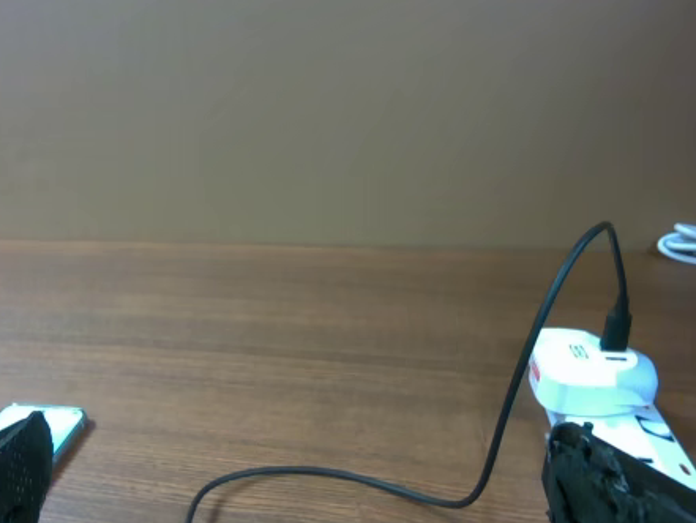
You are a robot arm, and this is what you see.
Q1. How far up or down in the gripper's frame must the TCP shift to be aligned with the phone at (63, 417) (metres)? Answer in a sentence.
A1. In the gripper's frame, the vertical correction needed to align with the phone at (63, 417) is 0.186 m down.

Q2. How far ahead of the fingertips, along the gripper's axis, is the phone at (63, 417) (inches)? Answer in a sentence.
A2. The phone at (63, 417) lies ahead of the gripper tips, along the gripper axis, by 8.4 in.

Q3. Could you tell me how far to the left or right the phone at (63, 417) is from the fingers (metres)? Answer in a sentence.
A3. The arm's lateral step to align the jaws with the phone at (63, 417) is 0.171 m to the left.

